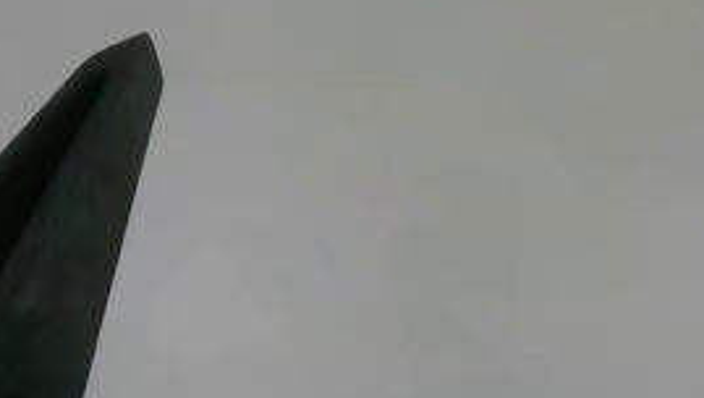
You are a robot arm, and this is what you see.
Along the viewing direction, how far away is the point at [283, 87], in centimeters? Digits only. 33.5
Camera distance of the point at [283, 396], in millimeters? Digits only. 250
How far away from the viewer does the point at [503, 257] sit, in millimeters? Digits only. 275
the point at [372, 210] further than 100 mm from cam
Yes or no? Yes.
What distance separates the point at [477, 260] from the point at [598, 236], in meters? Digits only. 0.041
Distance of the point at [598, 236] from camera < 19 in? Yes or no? Yes.
